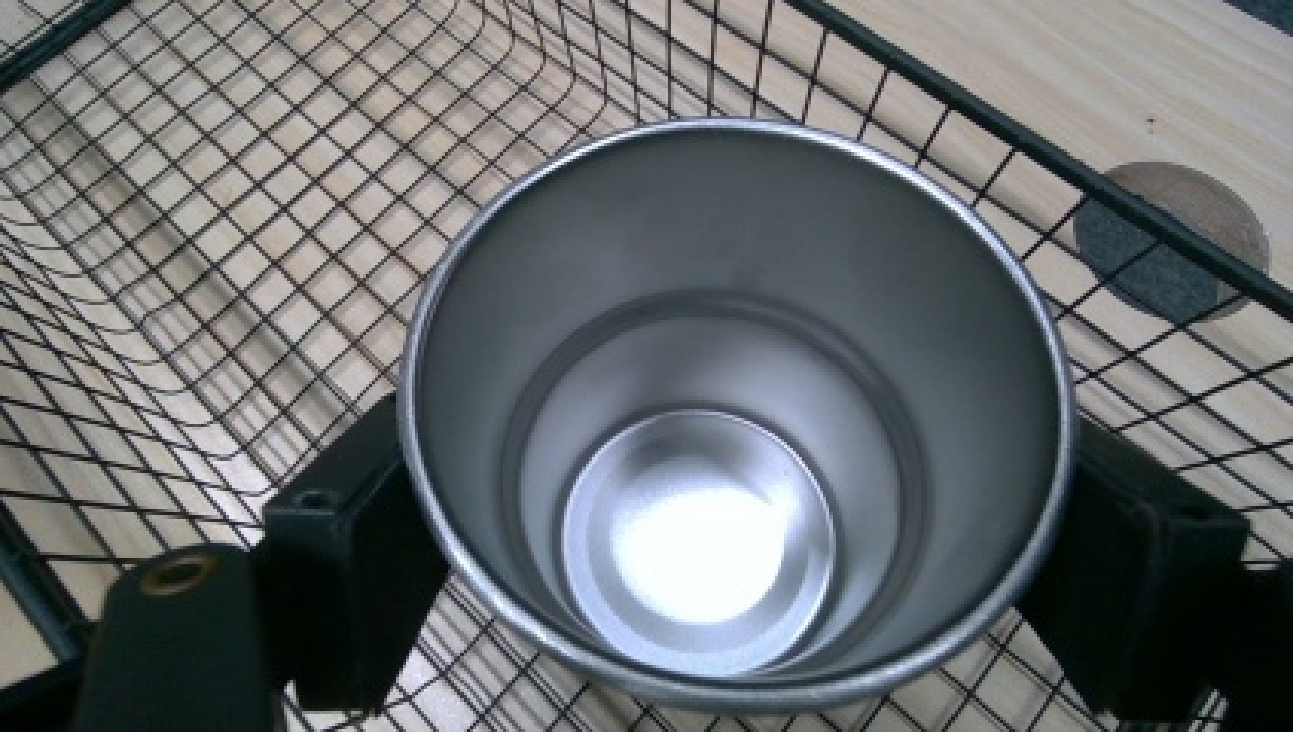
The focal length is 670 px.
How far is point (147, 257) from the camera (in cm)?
19.3
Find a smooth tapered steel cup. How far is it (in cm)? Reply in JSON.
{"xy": [739, 391], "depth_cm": 11.6}
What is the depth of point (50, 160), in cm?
20.5
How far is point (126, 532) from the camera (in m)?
0.168
